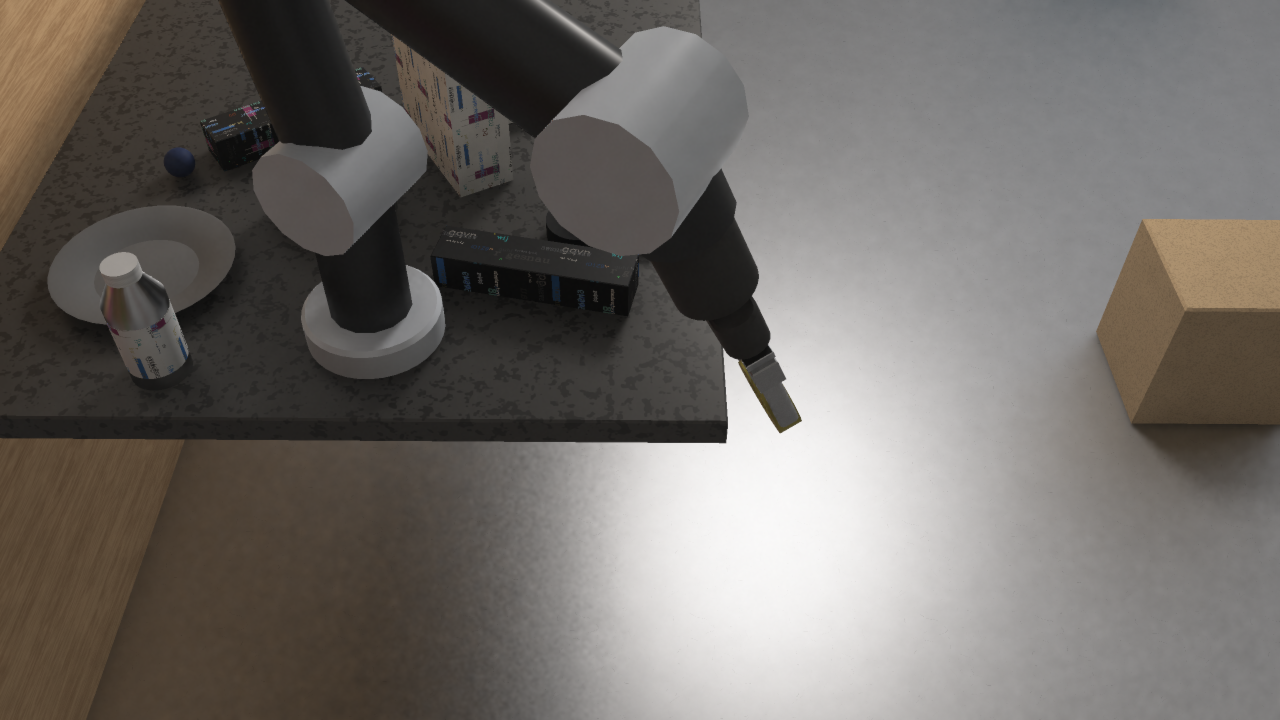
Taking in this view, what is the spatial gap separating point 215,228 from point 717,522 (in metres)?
0.98

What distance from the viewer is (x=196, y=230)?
3.799ft

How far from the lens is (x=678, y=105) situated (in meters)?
0.66

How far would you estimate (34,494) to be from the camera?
1.48m

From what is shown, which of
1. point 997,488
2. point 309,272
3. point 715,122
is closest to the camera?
point 715,122

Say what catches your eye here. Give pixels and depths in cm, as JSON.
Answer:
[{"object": "ball", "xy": [179, 162], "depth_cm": 121.3}, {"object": "box", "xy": [535, 270], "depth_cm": 108.0}]

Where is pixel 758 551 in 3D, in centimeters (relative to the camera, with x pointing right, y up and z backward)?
(18.6, -30.0, -182.6)

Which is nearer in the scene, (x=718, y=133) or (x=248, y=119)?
(x=718, y=133)

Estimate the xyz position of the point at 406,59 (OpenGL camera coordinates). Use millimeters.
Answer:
(-242, 311, -1205)

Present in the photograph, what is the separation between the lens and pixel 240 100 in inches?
52.55

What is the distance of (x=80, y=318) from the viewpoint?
41.77 inches

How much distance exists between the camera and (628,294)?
1075 mm

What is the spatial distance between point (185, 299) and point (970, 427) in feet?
4.48

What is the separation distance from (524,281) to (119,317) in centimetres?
34.9

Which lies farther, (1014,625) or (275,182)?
(1014,625)

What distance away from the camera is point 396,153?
0.93m

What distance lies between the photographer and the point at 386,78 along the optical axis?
136.9 cm

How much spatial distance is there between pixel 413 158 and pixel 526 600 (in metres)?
0.97
